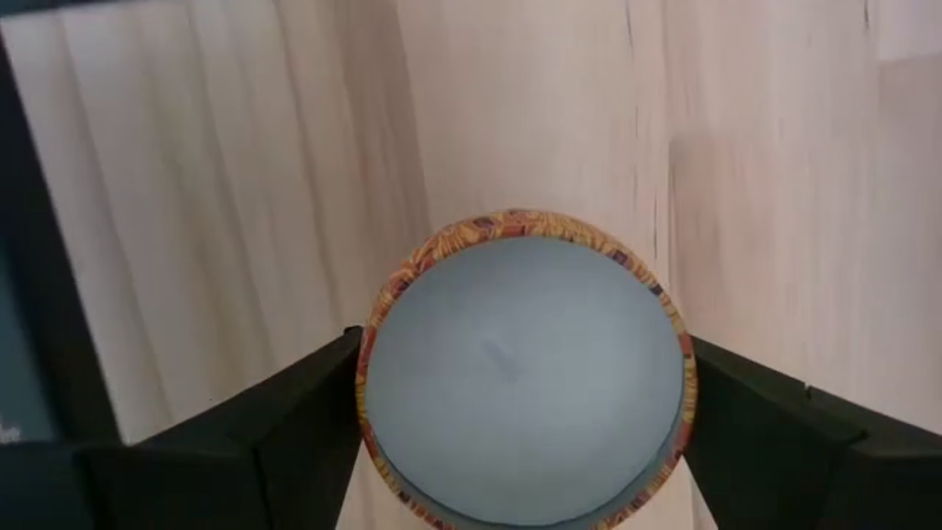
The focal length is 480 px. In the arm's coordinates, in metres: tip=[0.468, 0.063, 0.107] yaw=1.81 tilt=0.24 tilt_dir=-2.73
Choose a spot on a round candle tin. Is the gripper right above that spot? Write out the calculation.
Round candle tin: at (524, 367)
Going straight down, the gripper lands at: (519, 352)
Offset right in the image ≈ 0.001 m
Offset up in the image ≈ 0.003 m
Image right, in the arm's axes = (cos(yaw), sin(yaw)) = (cos(1.81), sin(1.81)) = (-0.237, 0.972)
Image up, in the arm's axes = (-sin(yaw), cos(yaw)) = (-0.972, -0.237)
Move = offset right × image right + offset up × image up = 0.001 × (-0.237, 0.972) + 0.003 × (-0.972, -0.237) = (-0.003, 0.000) m
Goal = tip + move = (0.468, 0.063) + (-0.003, 0.000) = (0.465, 0.063) m
Length of the move = √((-0.003)² + 0.000²) = 0.003 m
Lined up (within 0.02 m)? 0.003 < 0.02, so yes
